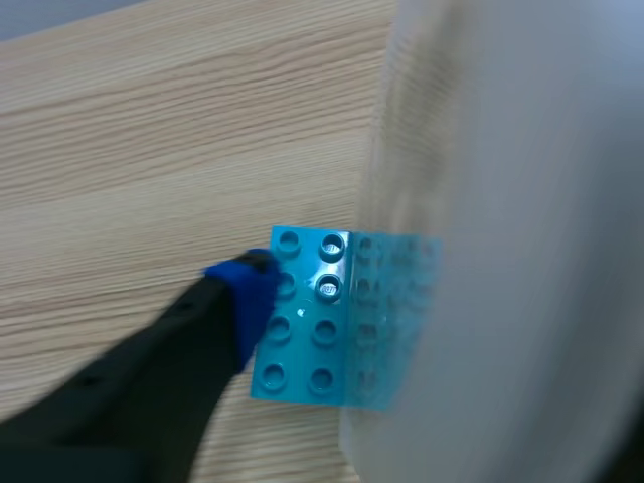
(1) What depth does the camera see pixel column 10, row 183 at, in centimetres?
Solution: approximately 25.2 centimetres
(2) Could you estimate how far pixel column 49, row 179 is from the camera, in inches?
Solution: approximately 9.7 inches
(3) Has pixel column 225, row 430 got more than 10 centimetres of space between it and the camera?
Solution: yes
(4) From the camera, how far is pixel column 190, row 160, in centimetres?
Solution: approximately 22.5 centimetres
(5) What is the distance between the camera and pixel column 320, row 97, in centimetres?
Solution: approximately 22.1 centimetres
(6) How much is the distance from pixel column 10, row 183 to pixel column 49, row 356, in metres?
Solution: approximately 0.127 metres
